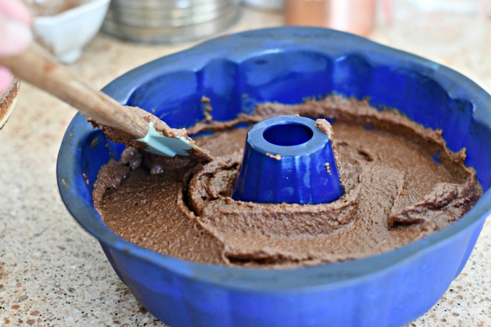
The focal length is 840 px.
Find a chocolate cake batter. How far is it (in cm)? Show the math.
Pixel: (290, 233)
Edges: (99, 210), (473, 178)
Apparent size = sqrt((473 - 99)^2 + (210 - 178)^2) = 375 px
Actual size ≈ 20.9 cm
Distance = focal length * actual size / apparent size = 840 * 20.9 / 375 = 46.8 cm
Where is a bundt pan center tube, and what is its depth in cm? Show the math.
Pixel: (288, 163)
Edges: (240, 168), (334, 158)
Apparent size = sqrt((334 - 240)^2 + (168 - 158)^2) = 95 px
Actual size ≈ 5.1 cm
Distance = focal length * actual size / apparent size = 840 * 5.1 / 95 = 45.1 cm
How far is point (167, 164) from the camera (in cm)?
49.9
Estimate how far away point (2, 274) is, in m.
0.49
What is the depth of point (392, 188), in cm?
47.4
